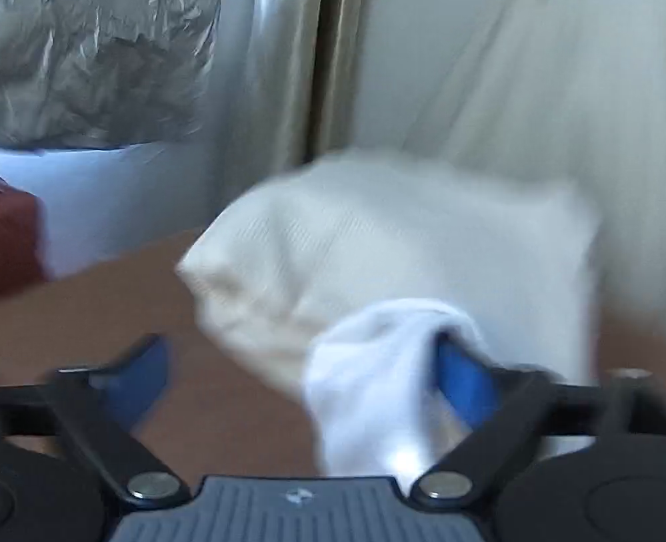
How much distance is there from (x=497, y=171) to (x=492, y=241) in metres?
0.544

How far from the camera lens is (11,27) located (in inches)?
19.63

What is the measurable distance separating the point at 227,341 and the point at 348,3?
1019 mm

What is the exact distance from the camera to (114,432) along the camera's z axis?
0.074 metres

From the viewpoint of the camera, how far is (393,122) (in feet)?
4.156

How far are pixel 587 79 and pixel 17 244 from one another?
86.8 cm

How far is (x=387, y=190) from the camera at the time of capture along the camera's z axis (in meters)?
0.397

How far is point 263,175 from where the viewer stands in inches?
43.41

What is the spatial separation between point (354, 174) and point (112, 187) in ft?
2.126

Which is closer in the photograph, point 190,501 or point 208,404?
point 190,501

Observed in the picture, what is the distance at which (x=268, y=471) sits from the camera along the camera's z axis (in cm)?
30.5

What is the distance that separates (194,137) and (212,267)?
82.8 cm

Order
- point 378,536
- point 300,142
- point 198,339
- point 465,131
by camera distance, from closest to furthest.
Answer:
1. point 378,536
2. point 198,339
3. point 465,131
4. point 300,142

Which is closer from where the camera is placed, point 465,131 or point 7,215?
point 7,215

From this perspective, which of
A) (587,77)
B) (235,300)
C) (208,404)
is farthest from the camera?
(587,77)

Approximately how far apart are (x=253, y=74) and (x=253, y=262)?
2.839 feet

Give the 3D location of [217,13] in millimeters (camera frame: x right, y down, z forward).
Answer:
(-236, -536, 916)

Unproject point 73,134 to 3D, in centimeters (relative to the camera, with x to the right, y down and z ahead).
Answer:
(-41.2, -21.2, 68.9)

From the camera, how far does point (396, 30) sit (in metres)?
1.189

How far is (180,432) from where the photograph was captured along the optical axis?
1.039 ft

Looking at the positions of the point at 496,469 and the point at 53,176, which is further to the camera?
the point at 53,176

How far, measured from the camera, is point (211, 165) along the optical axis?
1.114 m

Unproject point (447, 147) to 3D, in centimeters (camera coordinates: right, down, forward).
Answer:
(21.6, -22.9, 89.5)
